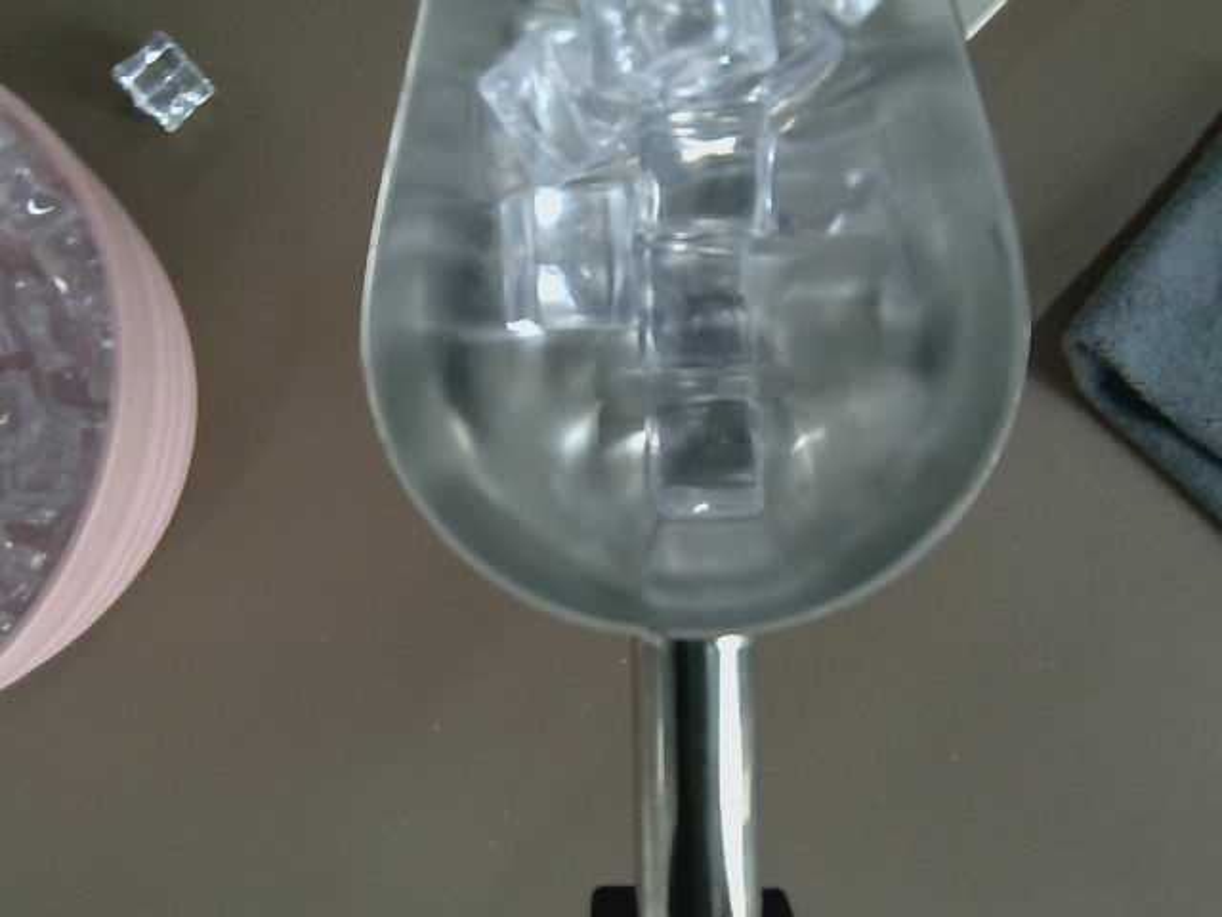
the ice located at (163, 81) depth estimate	34 centimeters
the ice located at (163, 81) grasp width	3 centimeters
